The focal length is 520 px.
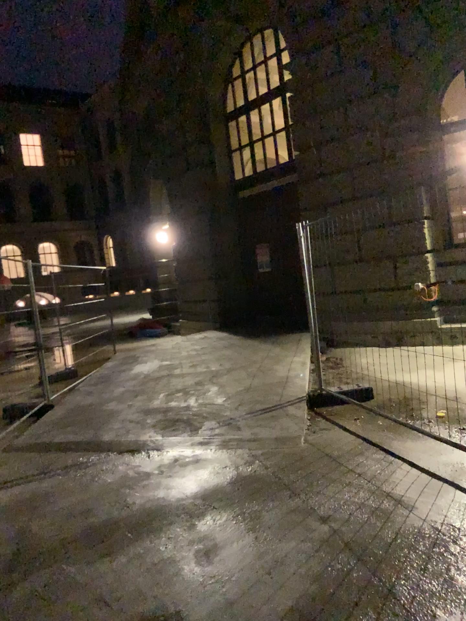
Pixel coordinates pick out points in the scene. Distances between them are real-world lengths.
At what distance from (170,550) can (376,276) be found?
2609 millimetres

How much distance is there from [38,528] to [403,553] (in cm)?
213

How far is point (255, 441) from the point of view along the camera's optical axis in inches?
173

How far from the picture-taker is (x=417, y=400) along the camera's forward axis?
153 inches

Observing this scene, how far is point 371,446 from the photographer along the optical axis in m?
4.00

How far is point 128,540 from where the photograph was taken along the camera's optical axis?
9.50 feet

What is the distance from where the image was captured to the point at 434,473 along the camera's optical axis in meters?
3.39

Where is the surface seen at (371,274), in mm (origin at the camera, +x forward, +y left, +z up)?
(4285, -1154, 245)

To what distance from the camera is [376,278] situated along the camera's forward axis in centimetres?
422

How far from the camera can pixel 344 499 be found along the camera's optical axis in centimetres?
312

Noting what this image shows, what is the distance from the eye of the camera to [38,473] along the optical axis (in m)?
4.20

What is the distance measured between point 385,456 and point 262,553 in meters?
1.52

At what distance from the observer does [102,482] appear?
3836 mm

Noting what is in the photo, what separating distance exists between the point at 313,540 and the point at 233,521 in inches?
20.2

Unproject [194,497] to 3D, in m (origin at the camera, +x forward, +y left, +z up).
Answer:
(3.38, 0.25, -1.26)

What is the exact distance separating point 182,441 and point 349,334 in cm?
180

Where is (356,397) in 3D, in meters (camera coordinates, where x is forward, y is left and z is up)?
(4.58, -1.10, -0.83)
